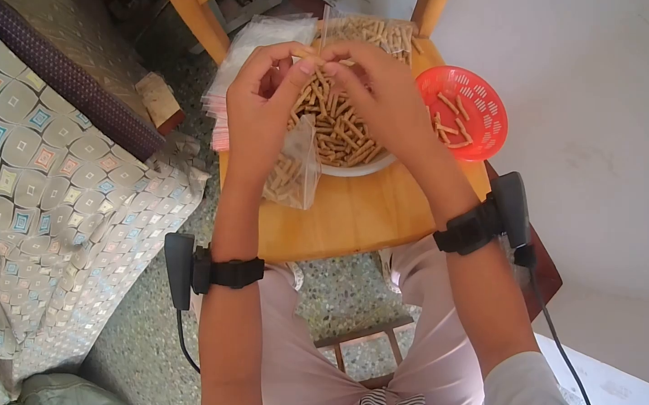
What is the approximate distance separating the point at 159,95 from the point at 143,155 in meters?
0.120

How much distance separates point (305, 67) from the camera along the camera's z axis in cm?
22.2

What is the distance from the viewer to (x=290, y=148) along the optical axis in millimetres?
357

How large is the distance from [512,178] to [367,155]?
0.700 ft

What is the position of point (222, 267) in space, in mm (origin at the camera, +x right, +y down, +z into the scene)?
(-95, 58, 239)

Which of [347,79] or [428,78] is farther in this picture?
[428,78]

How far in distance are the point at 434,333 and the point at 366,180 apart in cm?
23.6

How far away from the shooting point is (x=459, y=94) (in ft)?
1.345

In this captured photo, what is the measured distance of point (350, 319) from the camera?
2.585 feet

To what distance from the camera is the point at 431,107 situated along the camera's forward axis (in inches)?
16.30

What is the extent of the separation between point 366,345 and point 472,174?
24.48 inches

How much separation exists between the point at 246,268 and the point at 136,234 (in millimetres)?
566

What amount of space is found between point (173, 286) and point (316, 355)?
0.235 meters

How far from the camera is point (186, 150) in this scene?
0.745 metres

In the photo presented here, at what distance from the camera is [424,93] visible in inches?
15.89

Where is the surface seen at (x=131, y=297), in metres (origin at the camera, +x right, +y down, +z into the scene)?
(-0.781, 0.356, 0.867)

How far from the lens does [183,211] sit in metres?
0.744

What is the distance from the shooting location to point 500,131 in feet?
1.200

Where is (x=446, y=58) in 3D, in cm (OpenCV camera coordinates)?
(32.3, -40.3, 63.7)
